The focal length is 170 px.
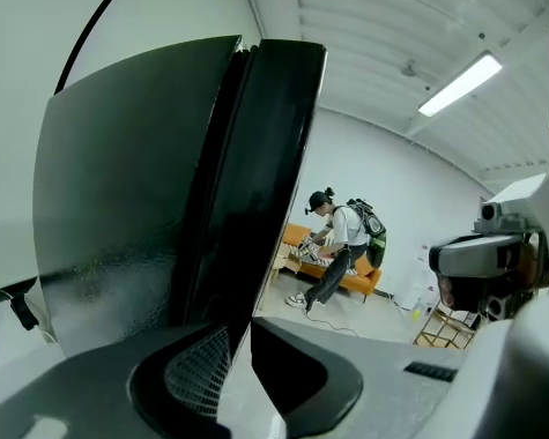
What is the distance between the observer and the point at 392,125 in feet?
8.960

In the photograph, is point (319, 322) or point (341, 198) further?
point (341, 198)

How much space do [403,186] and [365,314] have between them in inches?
88.66

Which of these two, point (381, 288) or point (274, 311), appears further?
point (381, 288)

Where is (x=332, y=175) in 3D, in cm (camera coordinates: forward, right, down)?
(288.9, 96.9, -74.2)

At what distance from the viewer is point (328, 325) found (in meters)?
1.602

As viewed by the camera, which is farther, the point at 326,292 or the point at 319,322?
the point at 326,292

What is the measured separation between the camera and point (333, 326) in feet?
5.271

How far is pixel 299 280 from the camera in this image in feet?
7.858

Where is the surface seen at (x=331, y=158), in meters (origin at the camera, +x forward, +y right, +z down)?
(2.873, 0.960, -1.015)

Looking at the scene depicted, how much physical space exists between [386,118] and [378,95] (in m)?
0.575

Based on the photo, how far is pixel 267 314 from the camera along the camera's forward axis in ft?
4.807

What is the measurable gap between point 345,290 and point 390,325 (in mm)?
835

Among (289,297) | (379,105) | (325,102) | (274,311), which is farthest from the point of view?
(325,102)

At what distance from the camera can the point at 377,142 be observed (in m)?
2.818

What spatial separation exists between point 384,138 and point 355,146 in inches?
23.71

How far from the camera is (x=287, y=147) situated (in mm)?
97

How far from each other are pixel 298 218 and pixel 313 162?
3.206 ft

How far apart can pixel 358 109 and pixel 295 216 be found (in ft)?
7.185

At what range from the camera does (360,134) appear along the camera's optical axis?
111.34 inches

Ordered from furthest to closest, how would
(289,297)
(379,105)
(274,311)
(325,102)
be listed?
(325,102) → (379,105) → (289,297) → (274,311)

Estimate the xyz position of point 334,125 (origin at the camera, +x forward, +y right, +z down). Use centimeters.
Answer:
(283.6, 106.4, -161.6)

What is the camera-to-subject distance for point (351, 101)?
2579 mm
